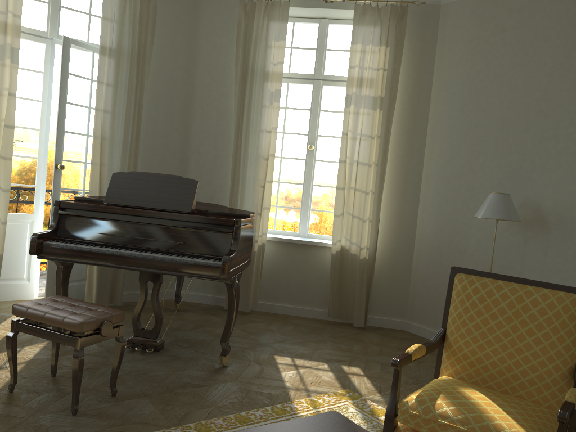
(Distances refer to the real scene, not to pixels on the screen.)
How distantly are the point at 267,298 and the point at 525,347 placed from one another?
3594 millimetres

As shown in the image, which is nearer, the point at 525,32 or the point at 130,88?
the point at 525,32

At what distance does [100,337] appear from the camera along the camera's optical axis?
2.99 meters

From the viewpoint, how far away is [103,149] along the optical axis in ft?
16.3

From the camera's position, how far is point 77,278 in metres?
5.33

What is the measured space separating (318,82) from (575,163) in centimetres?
283

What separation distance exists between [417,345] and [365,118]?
3282 mm

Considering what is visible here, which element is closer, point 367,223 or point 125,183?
point 125,183

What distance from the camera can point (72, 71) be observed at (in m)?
5.03

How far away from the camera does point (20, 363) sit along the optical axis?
3552 millimetres

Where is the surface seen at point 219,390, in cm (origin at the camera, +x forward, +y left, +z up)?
(341, 47, -119)

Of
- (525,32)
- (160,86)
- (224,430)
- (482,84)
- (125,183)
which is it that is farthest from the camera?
(160,86)

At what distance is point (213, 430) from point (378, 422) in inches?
40.9

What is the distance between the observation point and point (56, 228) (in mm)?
3865

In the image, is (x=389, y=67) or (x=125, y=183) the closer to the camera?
(x=125, y=183)

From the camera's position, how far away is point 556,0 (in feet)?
14.1

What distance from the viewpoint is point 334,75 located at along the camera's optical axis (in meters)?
5.76

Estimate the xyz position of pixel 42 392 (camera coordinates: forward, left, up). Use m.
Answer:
(3.12, 1.54, -1.11)

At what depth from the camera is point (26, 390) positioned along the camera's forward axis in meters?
3.13

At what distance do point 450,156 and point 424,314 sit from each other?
1667mm

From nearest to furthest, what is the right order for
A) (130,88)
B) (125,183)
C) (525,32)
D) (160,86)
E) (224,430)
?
(224,430) < (125,183) < (525,32) < (130,88) < (160,86)

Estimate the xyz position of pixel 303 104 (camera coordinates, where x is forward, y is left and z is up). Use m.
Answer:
(5.83, -0.18, 1.30)

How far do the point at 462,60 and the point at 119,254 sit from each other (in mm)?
3769
